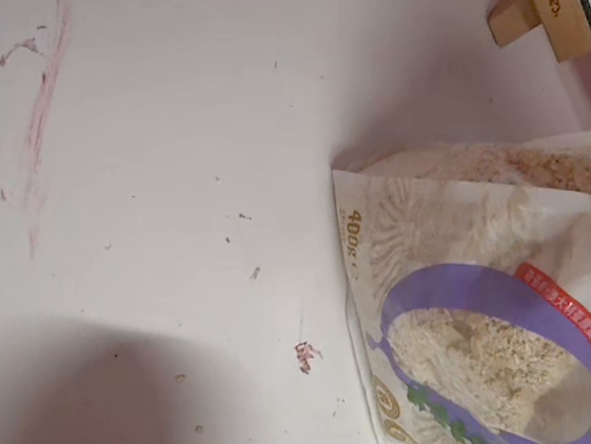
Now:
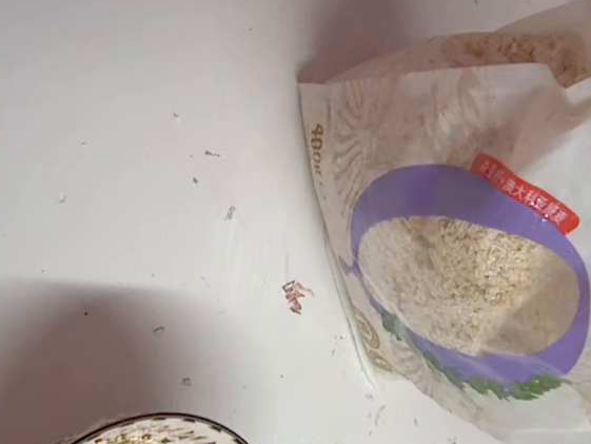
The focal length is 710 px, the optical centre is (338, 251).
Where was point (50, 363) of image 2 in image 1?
[78, 399]
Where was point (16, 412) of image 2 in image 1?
out of view
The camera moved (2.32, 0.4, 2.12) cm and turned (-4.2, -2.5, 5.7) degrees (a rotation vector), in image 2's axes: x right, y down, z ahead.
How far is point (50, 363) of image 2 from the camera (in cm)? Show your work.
Same point in image 1: (78, 399)
Lens distortion: small, but non-square pixels can throw off triangulation
Estimated depth ≈ 26.8 cm
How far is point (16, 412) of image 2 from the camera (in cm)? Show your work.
Same point in image 1: out of view, so can't triangulate
Estimated depth ≈ 26.3 cm
